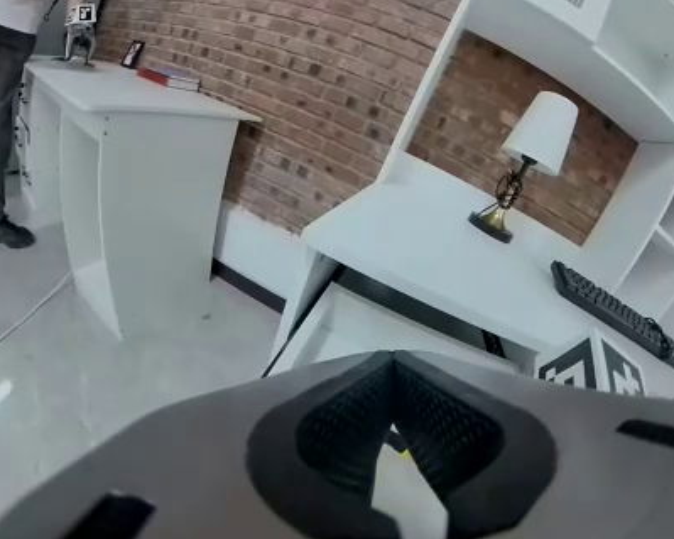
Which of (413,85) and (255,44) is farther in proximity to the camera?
(255,44)

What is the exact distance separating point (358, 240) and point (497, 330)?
0.559ft

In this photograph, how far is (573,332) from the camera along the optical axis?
259mm

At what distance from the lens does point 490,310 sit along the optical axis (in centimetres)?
23.5

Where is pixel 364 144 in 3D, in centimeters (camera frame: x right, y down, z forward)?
(8.1, -42.0, 79.2)

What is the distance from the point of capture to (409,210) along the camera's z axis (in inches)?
17.84

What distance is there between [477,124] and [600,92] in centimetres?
38.6

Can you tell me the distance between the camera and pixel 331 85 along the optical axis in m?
0.731

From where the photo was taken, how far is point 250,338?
108.2 centimetres

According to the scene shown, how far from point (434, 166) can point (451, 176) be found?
0.302 feet

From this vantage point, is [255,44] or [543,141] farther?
[255,44]

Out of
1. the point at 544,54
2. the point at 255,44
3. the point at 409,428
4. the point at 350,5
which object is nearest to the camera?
the point at 409,428

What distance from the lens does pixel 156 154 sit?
57.5 centimetres

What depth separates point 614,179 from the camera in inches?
21.01

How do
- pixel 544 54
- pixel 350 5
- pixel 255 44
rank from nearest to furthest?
1. pixel 544 54
2. pixel 350 5
3. pixel 255 44

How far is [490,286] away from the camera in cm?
28.9

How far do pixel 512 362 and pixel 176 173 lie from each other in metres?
0.924

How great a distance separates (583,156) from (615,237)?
0.996 feet

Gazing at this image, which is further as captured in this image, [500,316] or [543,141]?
[543,141]

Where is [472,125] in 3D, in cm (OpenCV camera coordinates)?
(41.6, -45.0, 64.7)

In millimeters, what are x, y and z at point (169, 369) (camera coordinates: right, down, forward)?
(-599, 362, 854)

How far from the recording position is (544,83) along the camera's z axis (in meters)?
0.496

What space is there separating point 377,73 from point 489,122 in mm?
400
